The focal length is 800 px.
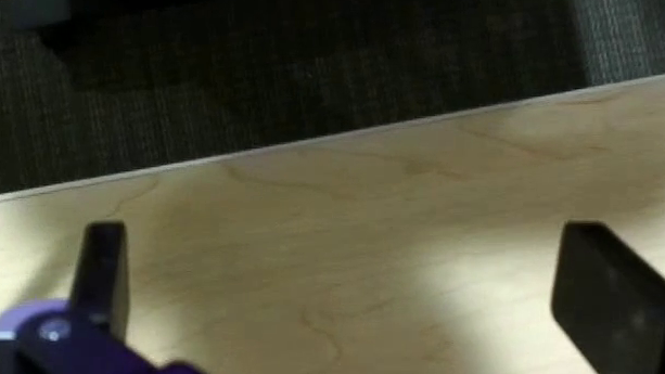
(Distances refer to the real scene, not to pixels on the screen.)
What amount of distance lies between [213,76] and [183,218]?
829mm

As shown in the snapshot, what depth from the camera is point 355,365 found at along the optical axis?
0.343 metres

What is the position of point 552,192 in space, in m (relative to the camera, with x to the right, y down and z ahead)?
(0.092, 0.002, 0.359)

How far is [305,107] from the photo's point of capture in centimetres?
116.2

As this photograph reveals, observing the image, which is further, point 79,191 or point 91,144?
point 91,144

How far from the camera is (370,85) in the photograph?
118.1 cm

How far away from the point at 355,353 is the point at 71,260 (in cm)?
12.7

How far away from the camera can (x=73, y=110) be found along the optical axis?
1102 millimetres

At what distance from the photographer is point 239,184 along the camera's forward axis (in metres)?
0.341

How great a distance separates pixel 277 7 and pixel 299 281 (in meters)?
0.875

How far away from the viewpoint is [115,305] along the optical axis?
0.413ft

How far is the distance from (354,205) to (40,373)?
9.83 inches

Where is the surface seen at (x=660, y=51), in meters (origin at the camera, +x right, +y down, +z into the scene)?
(0.468, -0.198, 1.255)

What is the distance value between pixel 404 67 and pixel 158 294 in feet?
2.962

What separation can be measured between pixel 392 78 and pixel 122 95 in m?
0.393

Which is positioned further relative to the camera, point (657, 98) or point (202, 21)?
point (202, 21)

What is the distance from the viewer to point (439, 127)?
1.161 ft

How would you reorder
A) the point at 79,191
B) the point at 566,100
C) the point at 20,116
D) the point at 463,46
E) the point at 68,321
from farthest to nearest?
the point at 463,46 → the point at 20,116 → the point at 566,100 → the point at 79,191 → the point at 68,321

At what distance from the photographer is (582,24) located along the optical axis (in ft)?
4.066

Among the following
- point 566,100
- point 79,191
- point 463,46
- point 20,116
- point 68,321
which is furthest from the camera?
point 463,46

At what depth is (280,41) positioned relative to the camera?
3.804ft

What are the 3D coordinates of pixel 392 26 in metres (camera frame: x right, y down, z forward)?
(0.084, -0.235, 1.190)

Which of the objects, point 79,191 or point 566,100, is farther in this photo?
point 566,100
